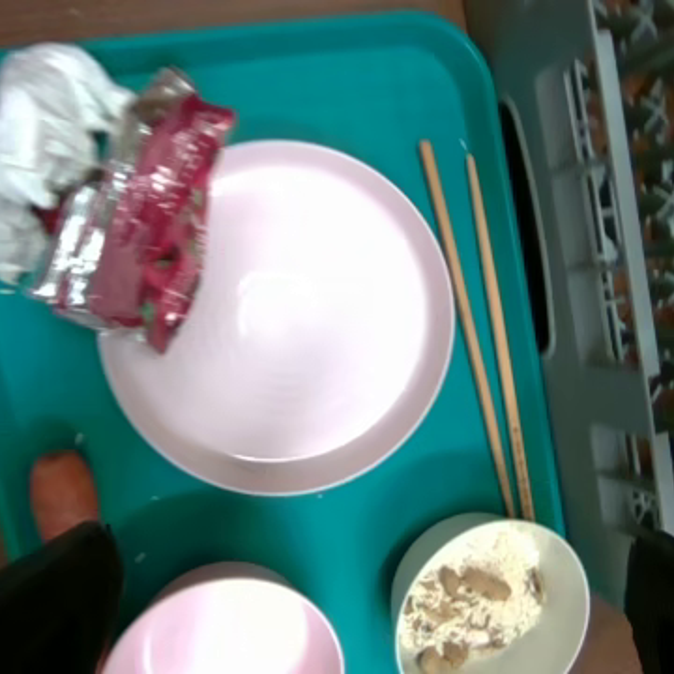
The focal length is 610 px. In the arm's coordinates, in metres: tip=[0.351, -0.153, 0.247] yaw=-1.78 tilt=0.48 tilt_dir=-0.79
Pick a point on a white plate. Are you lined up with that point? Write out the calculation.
White plate: pixel (283, 319)
Going straight down, the gripper lands at: (251, 373)
Gap right in the image ≈ 0.018 m
Gap up in the image ≈ 0.030 m
Image right, in the arm's axes = (cos(yaw), sin(yaw)) = (cos(-1.78), sin(-1.78)) = (-0.208, -0.978)
Image up, in the arm's axes = (-sin(yaw), cos(yaw)) = (0.978, -0.208)
Move = gap right · image right + gap up · image up = 0.018 · (-0.208, -0.978) + 0.030 · (0.978, -0.208) = (0.026, -0.024) m
Goal = tip + move = (0.351, -0.153) + (0.026, -0.024) = (0.377, -0.177) m
Length of the move = √(0.026² + (-0.024)²) = 0.035 m
Lined up (within 0.02 m)? 0.035 ≥ 0.02, so no
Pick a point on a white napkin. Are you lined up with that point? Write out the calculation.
White napkin: pixel (21, 150)
Going straight down, the gripper lands at: (251, 373)
Gap right in the image ≈ -0.098 m
Gap up in the image ≈ 0.102 m
Image right, in the arm's axes = (cos(yaw), sin(yaw)) = (cos(-1.78), sin(-1.78)) = (-0.208, -0.978)
Image up, in the arm's axes = (-sin(yaw), cos(yaw)) = (0.978, -0.208)
Move = gap right · image right + gap up · image up = -0.098 · (-0.208, -0.978) + 0.102 · (0.978, -0.208) = (0.120, 0.075) m
Goal = tip + move = (0.351, -0.153) + (0.120, 0.075) = (0.471, -0.078) m
Length of the move = √(0.120² + 0.075²) = 0.142 m
Lined up (within 0.02 m)? 0.142 ≥ 0.02, so no
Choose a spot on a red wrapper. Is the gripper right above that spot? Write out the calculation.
Red wrapper: pixel (141, 225)
Going straight down, the gripper lands at: (251, 373)
Gap right in the image ≈ -0.051 m
Gap up in the image ≈ 0.073 m
Image right, in the arm's axes = (cos(yaw), sin(yaw)) = (cos(-1.78), sin(-1.78)) = (-0.208, -0.978)
Image up, in the arm's axes = (-sin(yaw), cos(yaw)) = (0.978, -0.208)
Move = gap right · image right + gap up · image up = -0.051 · (-0.208, -0.978) + 0.073 · (0.978, -0.208) = (0.082, 0.035) m
Goal = tip + move = (0.351, -0.153) + (0.082, 0.035) = (0.433, -0.118) m
Length of the move = √(0.082² + 0.035²) = 0.089 m
Lined up (within 0.02 m)? 0.089 ≥ 0.02, so no
